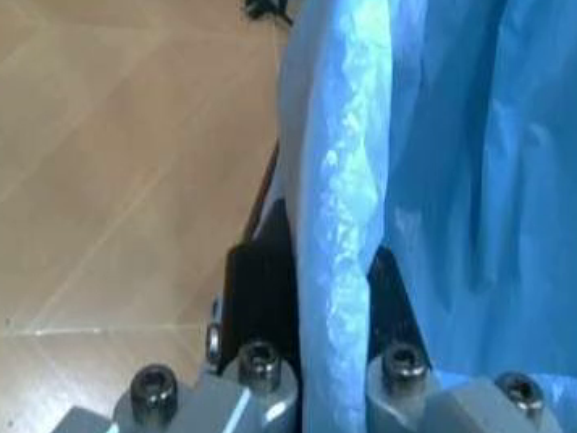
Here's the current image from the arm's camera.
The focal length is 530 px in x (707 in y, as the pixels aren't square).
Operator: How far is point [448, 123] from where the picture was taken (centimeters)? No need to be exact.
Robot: Looks like 20 cm.
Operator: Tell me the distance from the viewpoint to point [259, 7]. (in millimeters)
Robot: Looks like 963 mm.
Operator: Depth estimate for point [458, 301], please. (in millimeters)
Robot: I'd say 223 mm.
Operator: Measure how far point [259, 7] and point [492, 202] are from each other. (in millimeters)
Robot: Approximately 822 mm.
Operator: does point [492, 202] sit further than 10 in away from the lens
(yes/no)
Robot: no
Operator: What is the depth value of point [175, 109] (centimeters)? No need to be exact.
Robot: Approximately 87 cm.
